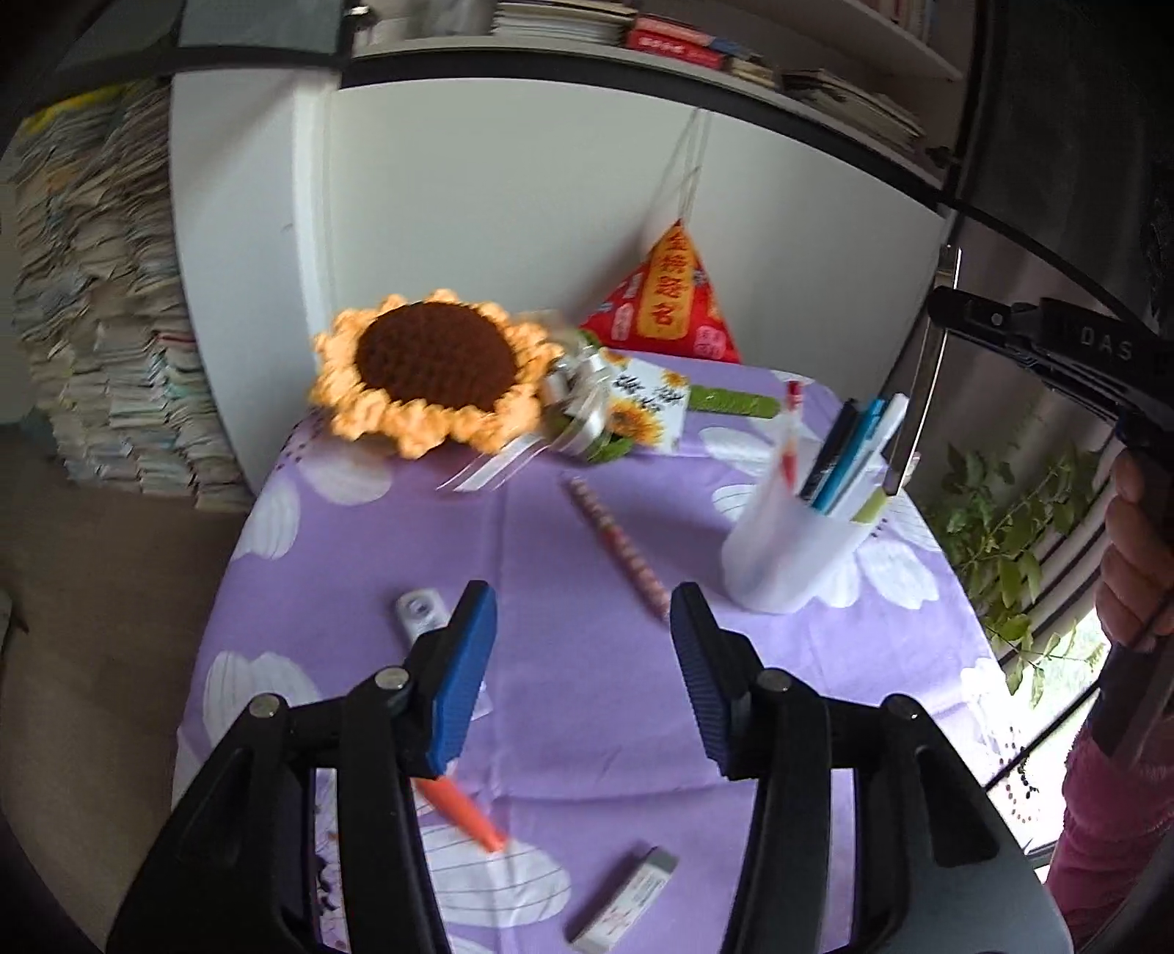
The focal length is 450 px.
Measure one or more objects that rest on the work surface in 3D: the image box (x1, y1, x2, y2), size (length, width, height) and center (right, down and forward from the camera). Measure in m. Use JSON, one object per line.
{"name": "white pen holder", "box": [721, 466, 879, 613], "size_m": [0.069, 0.025, 0.085], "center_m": [0.113, 0.049, 0.243]}

